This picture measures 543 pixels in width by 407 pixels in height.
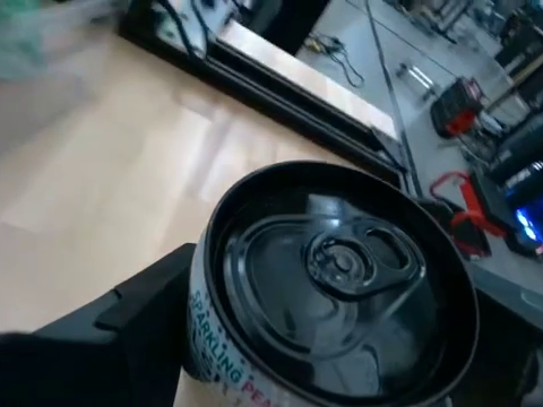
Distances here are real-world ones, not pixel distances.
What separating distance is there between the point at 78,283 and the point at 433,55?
4.919 meters

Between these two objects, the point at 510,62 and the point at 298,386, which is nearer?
the point at 298,386

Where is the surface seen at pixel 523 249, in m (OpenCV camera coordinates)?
(1.879, 0.342, 2.769)

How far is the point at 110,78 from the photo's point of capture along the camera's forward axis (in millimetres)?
362

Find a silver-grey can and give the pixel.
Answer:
(332, 296)

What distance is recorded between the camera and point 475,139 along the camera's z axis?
3.605 metres

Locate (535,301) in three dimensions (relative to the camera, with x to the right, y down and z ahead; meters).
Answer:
(0.051, 0.019, 0.071)

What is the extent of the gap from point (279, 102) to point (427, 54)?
457.2 centimetres

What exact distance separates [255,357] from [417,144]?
10.652 feet

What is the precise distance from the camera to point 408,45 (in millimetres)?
4384

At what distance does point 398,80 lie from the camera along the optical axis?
3.746m

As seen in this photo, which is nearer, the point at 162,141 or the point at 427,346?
the point at 427,346

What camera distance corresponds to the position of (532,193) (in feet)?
8.067

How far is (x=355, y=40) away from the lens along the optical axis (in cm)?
373.5

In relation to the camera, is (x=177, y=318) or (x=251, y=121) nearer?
(x=177, y=318)

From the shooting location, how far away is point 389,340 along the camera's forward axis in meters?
0.071

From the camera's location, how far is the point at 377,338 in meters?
0.071

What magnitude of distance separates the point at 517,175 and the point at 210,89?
9.114 ft
